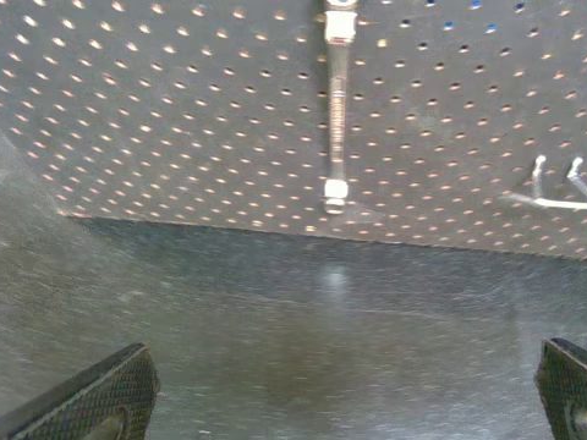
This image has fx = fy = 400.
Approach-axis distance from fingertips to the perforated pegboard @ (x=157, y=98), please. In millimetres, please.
approx. 228mm
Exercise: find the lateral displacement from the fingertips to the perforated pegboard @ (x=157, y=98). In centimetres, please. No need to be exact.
left by 15cm
